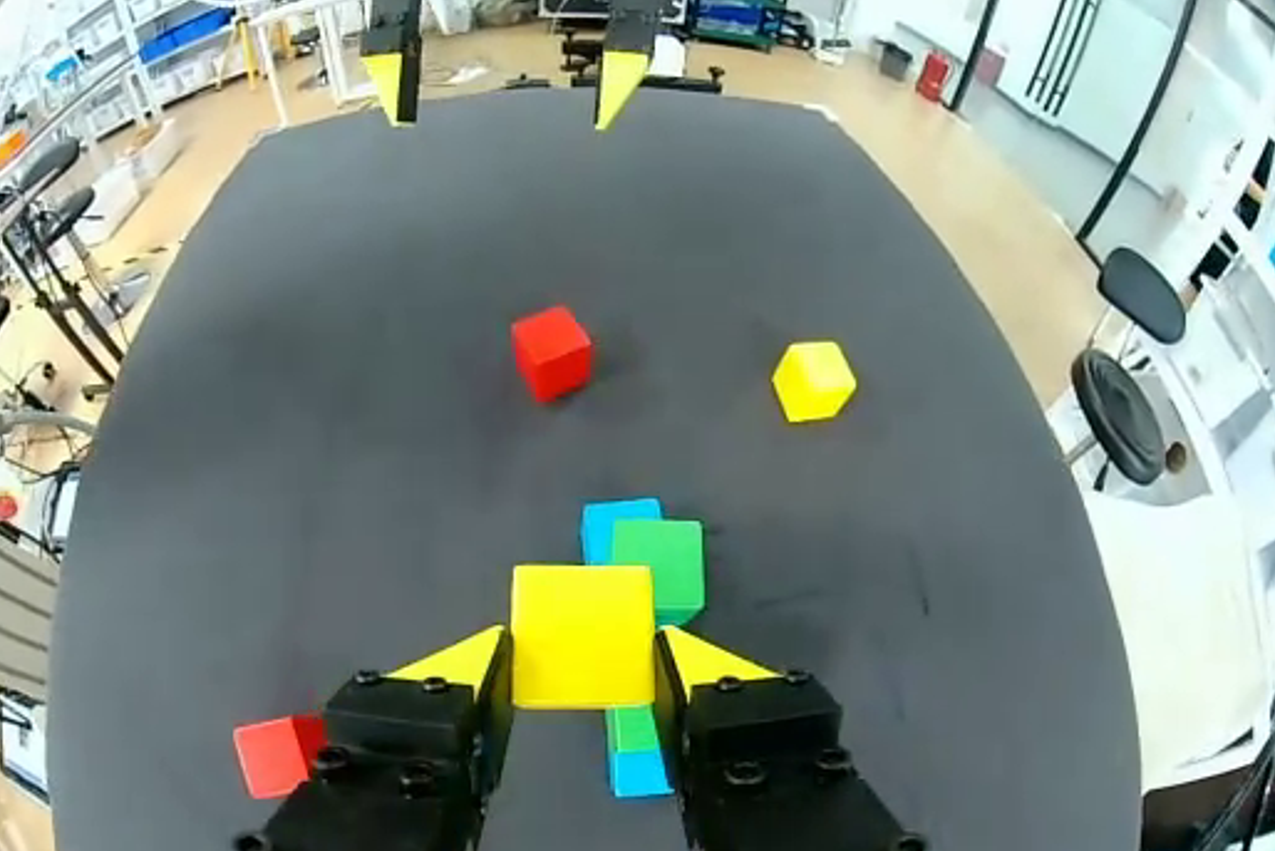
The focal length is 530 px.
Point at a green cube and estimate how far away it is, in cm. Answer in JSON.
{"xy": [666, 547], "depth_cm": 16.7}
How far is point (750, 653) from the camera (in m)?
0.206
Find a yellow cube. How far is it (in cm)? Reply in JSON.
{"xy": [581, 621], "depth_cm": 10.8}
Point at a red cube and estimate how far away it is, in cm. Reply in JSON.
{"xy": [549, 338], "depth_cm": 24.9}
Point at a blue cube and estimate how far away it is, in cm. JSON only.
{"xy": [594, 517], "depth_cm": 20.3}
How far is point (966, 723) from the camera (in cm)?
18.5
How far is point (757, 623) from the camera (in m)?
0.213
